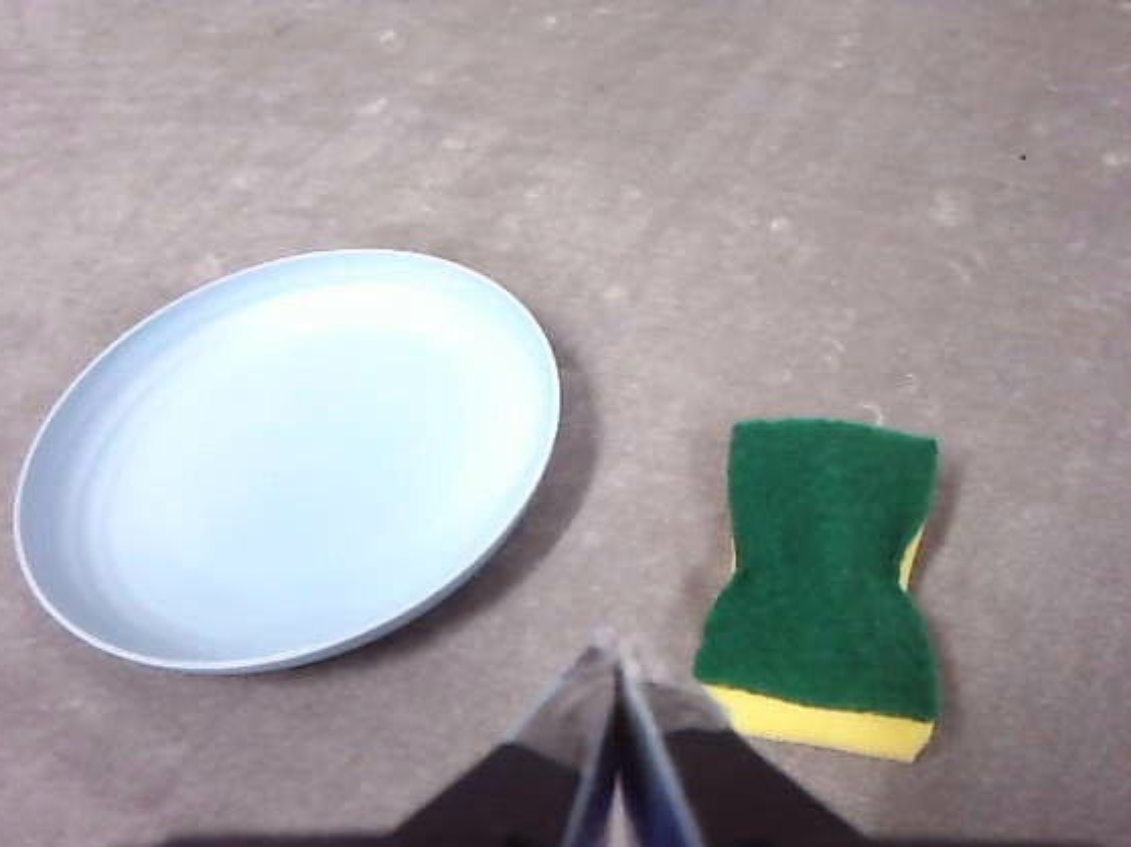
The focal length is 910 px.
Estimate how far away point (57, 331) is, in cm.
42.8
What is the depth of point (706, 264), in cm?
41.2
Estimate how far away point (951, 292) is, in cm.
38.5
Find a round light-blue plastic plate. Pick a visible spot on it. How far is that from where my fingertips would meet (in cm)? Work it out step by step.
Where the fingertips would meet: at (619, 659), depth ≈ 13.4 cm
Round light-blue plastic plate: at (290, 456), depth ≈ 35.9 cm
Ahead = object depth - fingertip depth = 35.9 - 13.4 = 22.5 cm
Right of the fingertips ≈ -12.9 cm
Down from the fingertips ≈ -3.6 cm
Distance = √(ahead² + right² + down²) = √(22.5² + (-12.9)² + (-3.6)²) = 26.2 cm
